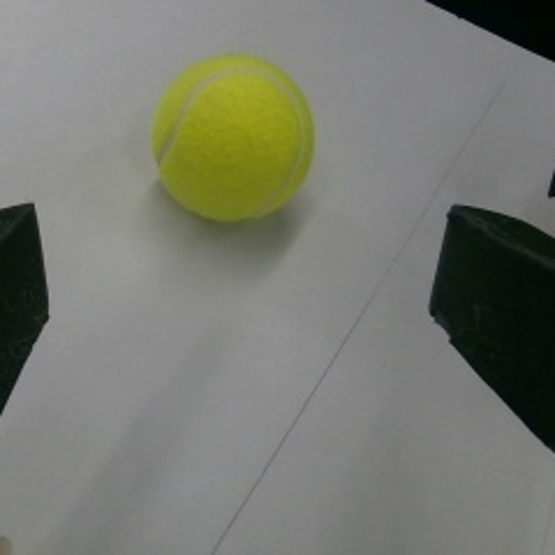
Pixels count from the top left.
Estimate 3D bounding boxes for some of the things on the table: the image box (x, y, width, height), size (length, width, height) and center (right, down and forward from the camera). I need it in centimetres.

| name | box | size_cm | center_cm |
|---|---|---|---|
| yellow tennis ball | [153, 53, 161, 169] | [6.1, 4.4, 6.4] | [-2.0, -4.6, 20.2] |

